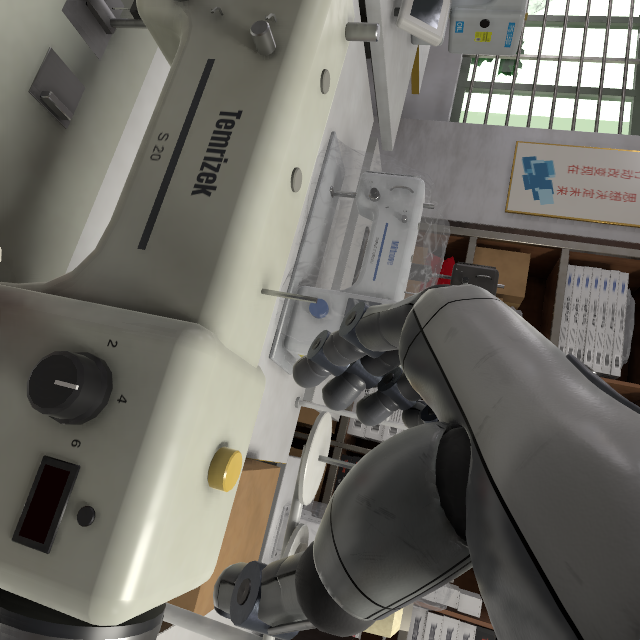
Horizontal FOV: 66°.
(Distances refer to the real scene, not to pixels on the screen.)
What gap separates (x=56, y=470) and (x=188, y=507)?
0.073 m

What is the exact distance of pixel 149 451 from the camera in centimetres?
25.7

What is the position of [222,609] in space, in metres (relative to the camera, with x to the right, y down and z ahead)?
(-0.030, 0.090, 0.154)

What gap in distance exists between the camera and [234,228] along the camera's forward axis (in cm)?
31.3

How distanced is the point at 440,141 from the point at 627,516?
2.862 meters

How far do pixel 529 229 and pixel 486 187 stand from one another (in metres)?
0.315

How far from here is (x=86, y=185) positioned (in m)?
0.500

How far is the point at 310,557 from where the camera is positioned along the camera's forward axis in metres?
0.118

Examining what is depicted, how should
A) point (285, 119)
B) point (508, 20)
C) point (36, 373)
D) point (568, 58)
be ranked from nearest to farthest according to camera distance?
point (36, 373) → point (285, 119) → point (508, 20) → point (568, 58)

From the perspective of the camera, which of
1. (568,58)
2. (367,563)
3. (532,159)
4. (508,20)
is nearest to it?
(367,563)

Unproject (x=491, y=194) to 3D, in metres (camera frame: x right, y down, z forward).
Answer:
(0.877, -0.642, 2.527)

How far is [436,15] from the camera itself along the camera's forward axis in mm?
1450

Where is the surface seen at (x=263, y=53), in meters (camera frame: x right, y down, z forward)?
(-0.040, -0.188, 0.348)

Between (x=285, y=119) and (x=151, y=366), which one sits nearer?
(x=151, y=366)

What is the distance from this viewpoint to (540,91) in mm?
3206

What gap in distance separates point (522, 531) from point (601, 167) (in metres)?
2.847

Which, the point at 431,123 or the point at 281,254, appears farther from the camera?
the point at 431,123

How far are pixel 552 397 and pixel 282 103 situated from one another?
30.6cm

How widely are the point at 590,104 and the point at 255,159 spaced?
5.903 m

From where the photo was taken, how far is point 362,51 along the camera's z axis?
55.84 inches

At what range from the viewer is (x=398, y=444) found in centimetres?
10.2

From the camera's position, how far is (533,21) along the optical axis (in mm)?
3387

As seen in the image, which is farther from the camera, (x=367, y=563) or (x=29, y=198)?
(x=29, y=198)
